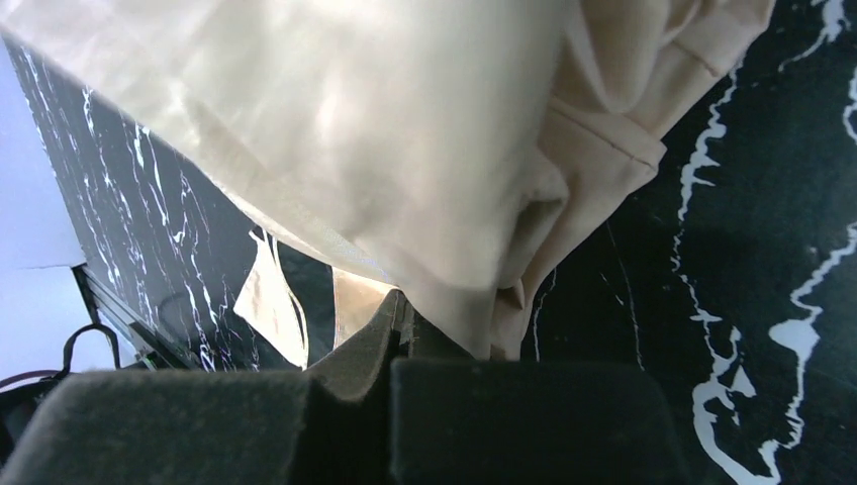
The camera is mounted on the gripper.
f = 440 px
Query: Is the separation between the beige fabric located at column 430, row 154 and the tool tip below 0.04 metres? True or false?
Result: False
